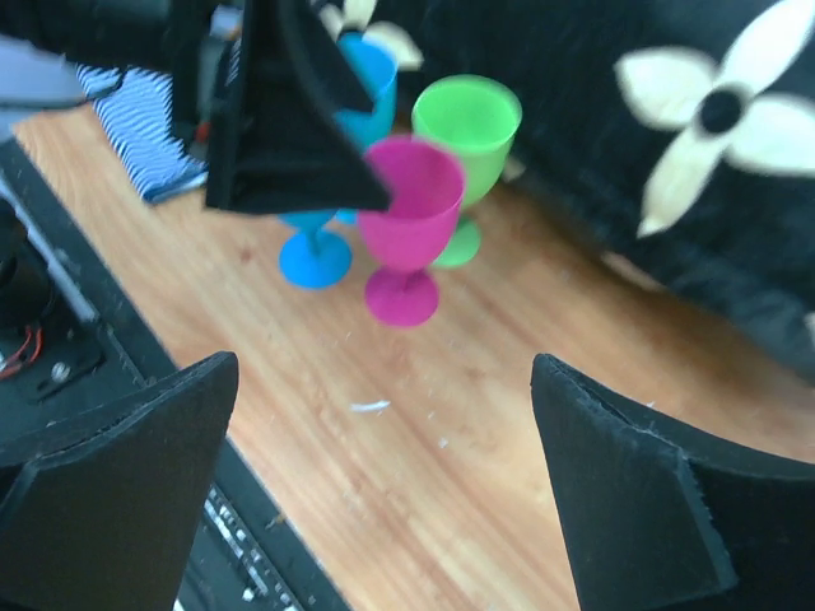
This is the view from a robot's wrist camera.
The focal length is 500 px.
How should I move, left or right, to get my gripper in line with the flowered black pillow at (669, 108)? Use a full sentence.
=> To grasp the flowered black pillow at (669, 108), the jaws have to slide right.
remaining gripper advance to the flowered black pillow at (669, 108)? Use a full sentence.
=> Along the tool axis, the flowered black pillow at (669, 108) sits beyond the tool tip by 10.2 inches.
